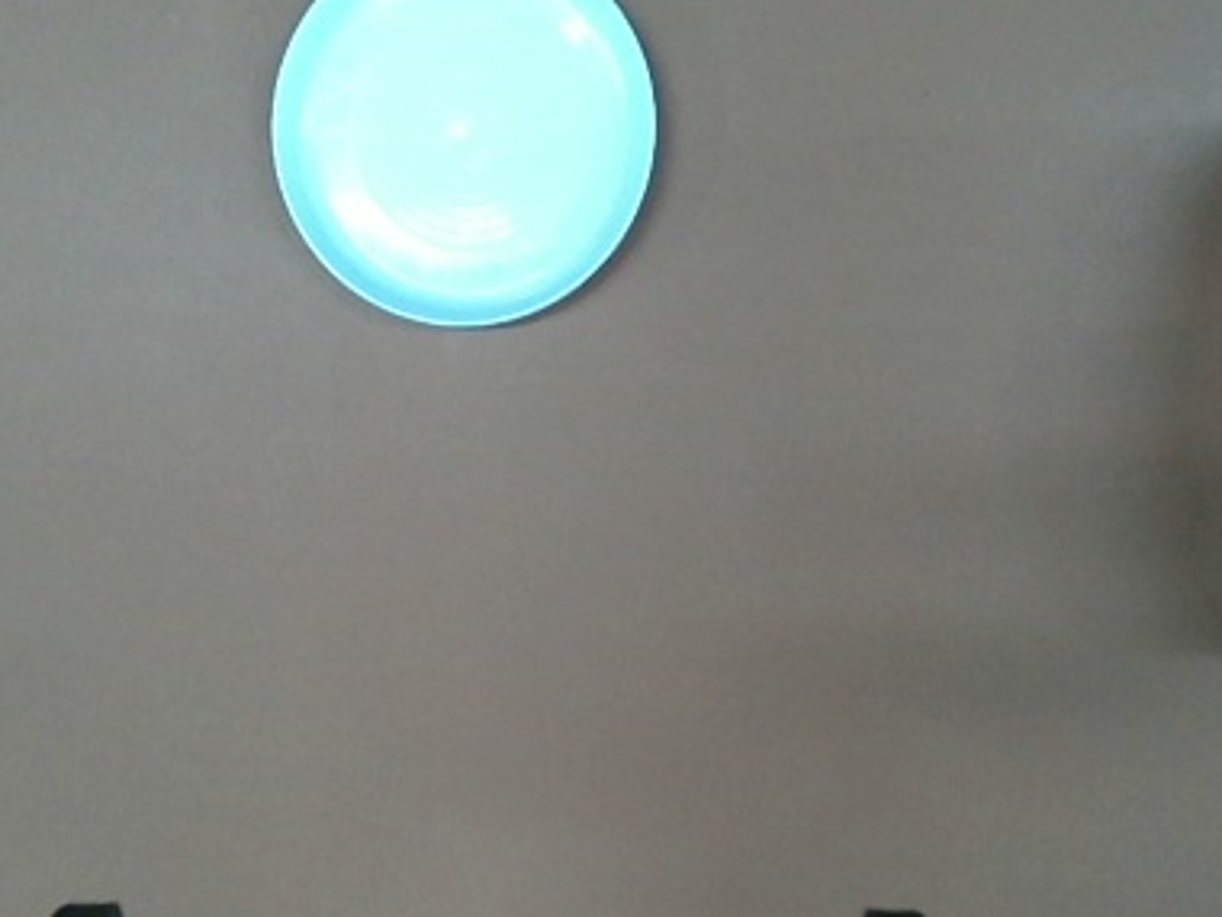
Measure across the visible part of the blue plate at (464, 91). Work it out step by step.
Physical size ≈ 18.6 cm
Edges: (271, 128), (654, 128)
Apparent size = 654 − 271 = 383 px
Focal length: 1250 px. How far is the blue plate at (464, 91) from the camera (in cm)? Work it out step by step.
Distance from the camera = focal length × physical size / apparent size = 1250 × 18.6 / 383 = 60.7 cm
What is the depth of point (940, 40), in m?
0.589
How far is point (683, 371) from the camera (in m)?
0.622
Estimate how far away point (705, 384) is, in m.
0.622
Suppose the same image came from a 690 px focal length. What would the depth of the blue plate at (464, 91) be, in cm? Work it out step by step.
Distance from the camera = focal length × physical size / apparent size = 690 × 18.6 / 383 = 33.5 cm
